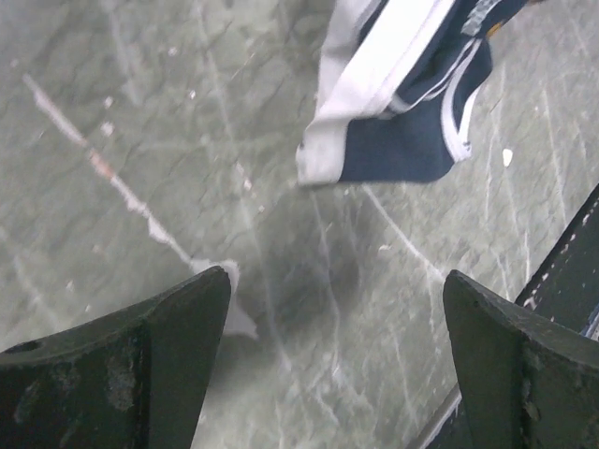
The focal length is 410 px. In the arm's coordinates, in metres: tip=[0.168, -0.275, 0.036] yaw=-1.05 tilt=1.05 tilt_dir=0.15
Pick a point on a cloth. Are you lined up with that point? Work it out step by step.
Cloth: at (404, 70)
Going straight down, the gripper lands at: (303, 270)
Error right in the image ≈ -0.001 m
Error up in the image ≈ 0.061 m
Image right, in the arm's axes = (cos(yaw), sin(yaw)) = (cos(-1.05), sin(-1.05)) = (0.498, -0.867)
Image up, in the arm's axes = (-sin(yaw), cos(yaw)) = (0.867, 0.498)
Move = error right × image right + error up × image up = -0.001 × (0.498, -0.867) + 0.061 × (0.867, 0.498) = (0.052, 0.031) m
Target = tip + move = (0.168, -0.275) + (0.052, 0.031) = (0.220, -0.244) m
Distance to move = √(0.052² + 0.031²) = 0.061 m
Lined up (within 0.02 m)? 0.061 ≥ 0.02, so no
